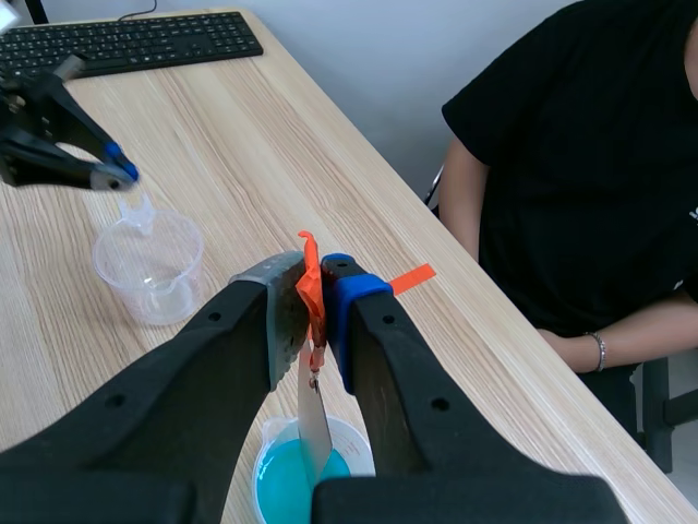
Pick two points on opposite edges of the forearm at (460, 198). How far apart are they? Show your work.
Real size ≈ 7.3 cm
Edges: (440, 196), (482, 201)
Size in pixels = √((482 - 440)² + (201 - 196)²) = 42 px
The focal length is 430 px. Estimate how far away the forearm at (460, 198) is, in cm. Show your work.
Depth = focal length · real size / size in pixels = 430 · 7.3 / 42 = 74.7 cm
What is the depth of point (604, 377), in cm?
69.0
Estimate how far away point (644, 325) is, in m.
0.658
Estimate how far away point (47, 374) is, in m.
0.387
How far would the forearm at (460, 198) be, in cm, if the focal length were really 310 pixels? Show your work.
Depth = focal length · real size / size in pixels = 310 · 7.3 / 42 = 53.9 cm
